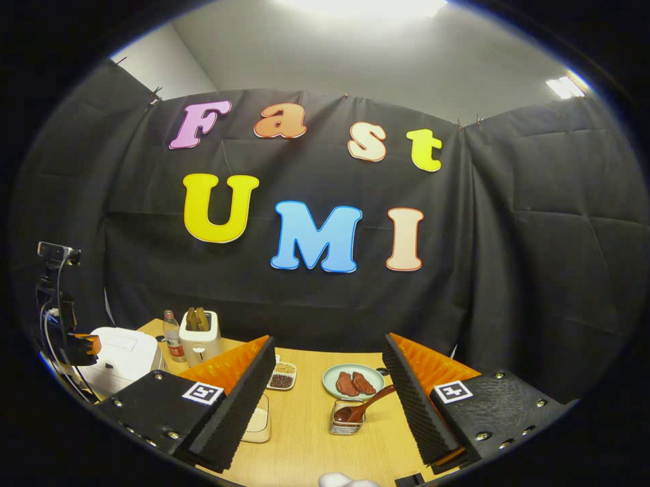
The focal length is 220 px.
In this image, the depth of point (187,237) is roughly 0.777 meters.
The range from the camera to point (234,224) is 0.797 meters.
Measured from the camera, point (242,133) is 0.781 meters away.
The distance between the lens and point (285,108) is 0.800 meters.
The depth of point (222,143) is 0.772 meters.
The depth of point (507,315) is 0.605 meters.
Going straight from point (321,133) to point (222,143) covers 0.429 meters.
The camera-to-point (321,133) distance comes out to 0.823 meters.
